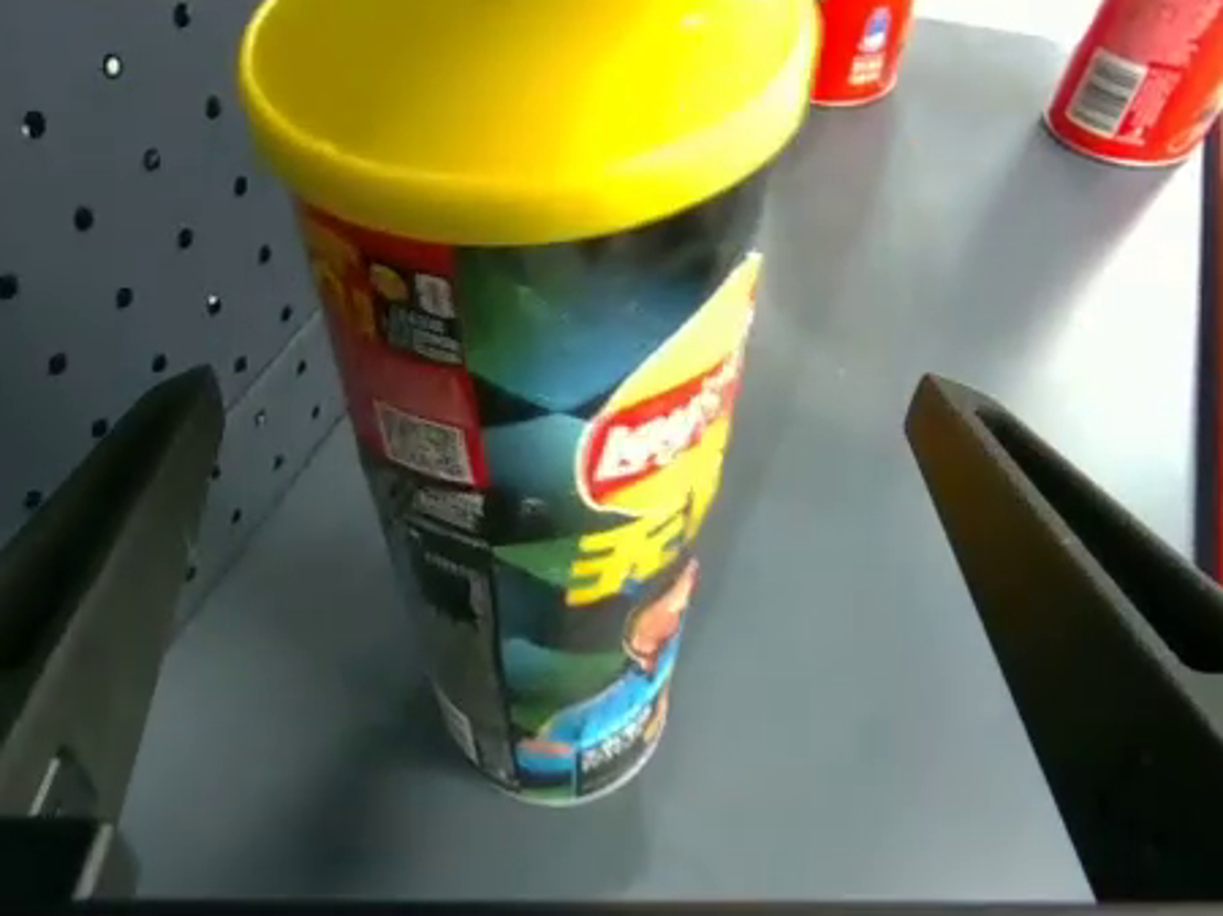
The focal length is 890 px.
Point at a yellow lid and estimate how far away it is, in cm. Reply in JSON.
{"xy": [515, 88], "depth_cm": 9.9}
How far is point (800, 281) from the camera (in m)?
0.378
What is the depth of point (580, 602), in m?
0.160
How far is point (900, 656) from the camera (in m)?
0.268
